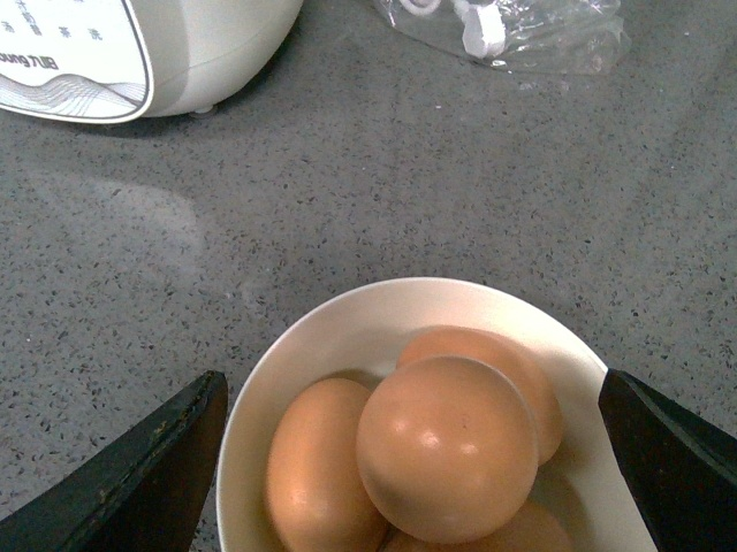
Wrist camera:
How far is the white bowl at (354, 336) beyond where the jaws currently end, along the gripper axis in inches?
2 in from the fingertips.

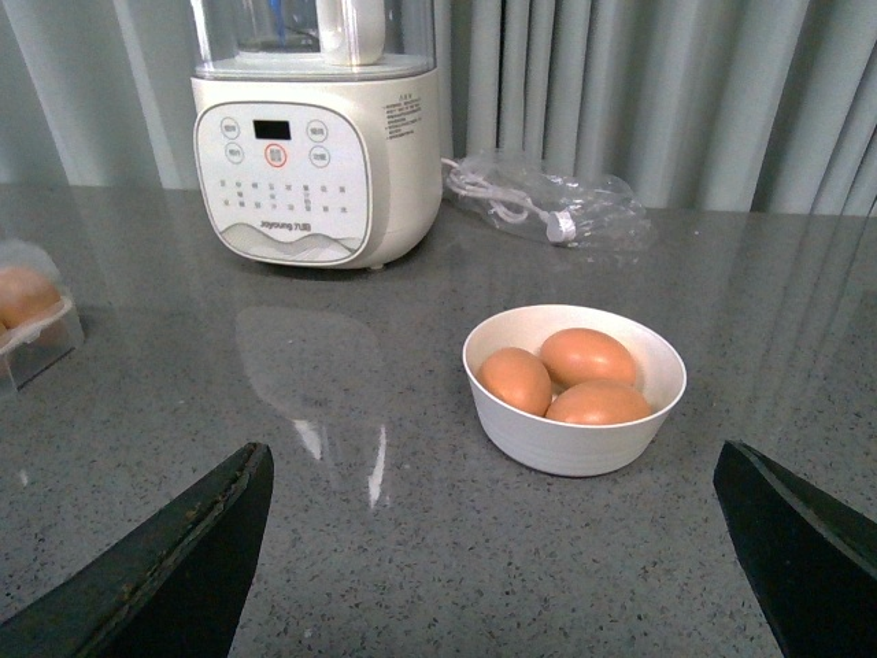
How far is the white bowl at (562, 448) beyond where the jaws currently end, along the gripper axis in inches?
5 in from the fingertips.

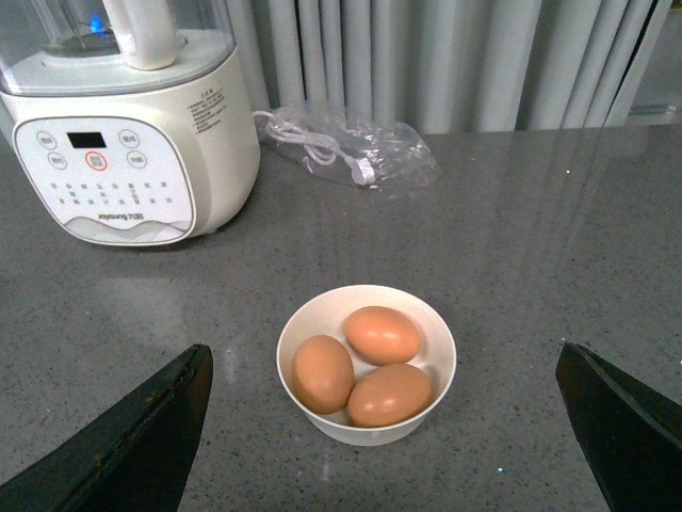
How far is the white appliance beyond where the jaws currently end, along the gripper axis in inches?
11 in from the fingertips.

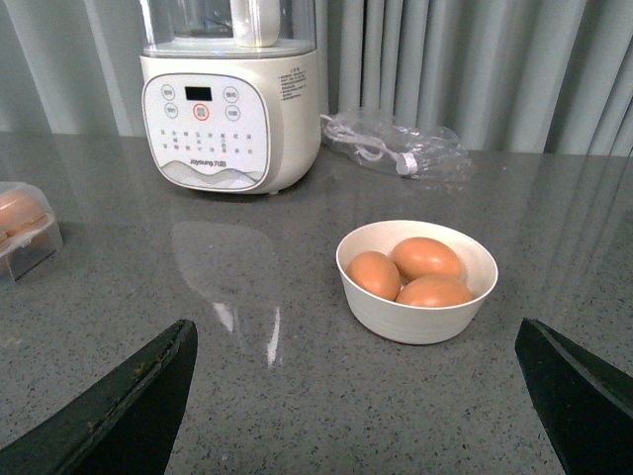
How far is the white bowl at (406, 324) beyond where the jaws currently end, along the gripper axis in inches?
5 in from the fingertips.

